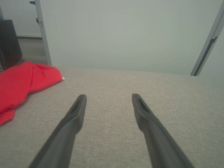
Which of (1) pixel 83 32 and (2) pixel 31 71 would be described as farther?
(1) pixel 83 32

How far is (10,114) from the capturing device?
0.219 meters

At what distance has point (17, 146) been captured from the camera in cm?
17.3

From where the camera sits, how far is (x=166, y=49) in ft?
2.254

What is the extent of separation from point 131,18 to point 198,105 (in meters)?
0.529

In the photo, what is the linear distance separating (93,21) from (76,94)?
0.489 m

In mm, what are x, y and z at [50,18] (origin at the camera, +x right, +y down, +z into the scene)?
(-327, -352, 609)

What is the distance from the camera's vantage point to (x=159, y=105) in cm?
26.8

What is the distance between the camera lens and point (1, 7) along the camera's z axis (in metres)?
2.013

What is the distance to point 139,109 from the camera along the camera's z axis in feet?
0.269

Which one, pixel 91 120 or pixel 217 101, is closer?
pixel 91 120

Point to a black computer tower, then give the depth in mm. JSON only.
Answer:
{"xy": [3, 42], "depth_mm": 1077}

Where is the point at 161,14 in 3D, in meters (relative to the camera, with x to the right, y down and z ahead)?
(0.255, -0.359, 0.597)

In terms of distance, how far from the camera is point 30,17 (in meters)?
2.152

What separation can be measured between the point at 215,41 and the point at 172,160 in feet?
2.918

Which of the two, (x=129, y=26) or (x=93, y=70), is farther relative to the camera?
(x=129, y=26)

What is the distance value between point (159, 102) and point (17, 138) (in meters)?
0.299

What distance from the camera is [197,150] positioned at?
0.183m
